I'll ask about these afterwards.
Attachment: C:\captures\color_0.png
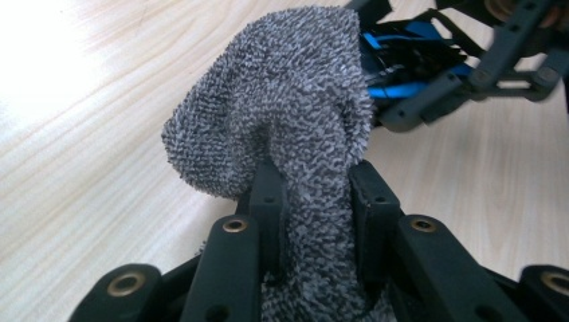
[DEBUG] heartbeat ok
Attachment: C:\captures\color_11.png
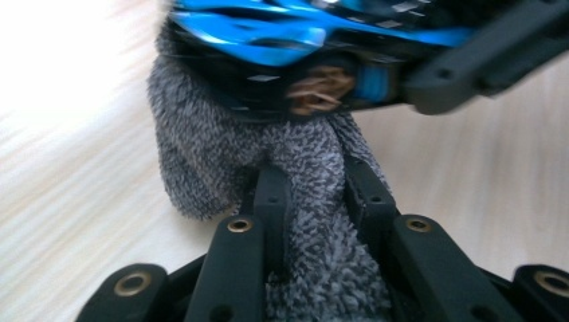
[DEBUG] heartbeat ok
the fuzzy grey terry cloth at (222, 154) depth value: 92 millimeters
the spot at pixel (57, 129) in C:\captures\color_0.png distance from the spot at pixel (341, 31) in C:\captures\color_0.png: 185 millimeters
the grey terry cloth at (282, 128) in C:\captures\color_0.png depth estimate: 90 millimeters
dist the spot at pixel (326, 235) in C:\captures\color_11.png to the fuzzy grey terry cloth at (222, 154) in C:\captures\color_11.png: 41 millimeters
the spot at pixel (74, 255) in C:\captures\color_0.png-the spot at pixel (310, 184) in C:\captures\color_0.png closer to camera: The spot at pixel (310, 184) in C:\captures\color_0.png
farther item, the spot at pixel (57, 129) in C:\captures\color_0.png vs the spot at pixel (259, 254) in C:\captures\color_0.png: The spot at pixel (57, 129) in C:\captures\color_0.png
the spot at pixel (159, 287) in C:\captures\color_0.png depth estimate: 58 millimeters
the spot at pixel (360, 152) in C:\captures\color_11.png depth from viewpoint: 95 millimeters
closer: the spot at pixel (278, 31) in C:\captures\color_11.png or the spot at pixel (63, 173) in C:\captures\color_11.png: The spot at pixel (278, 31) in C:\captures\color_11.png
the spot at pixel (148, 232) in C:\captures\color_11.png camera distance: 143 millimeters
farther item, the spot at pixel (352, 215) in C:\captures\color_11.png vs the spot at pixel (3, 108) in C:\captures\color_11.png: The spot at pixel (3, 108) in C:\captures\color_11.png
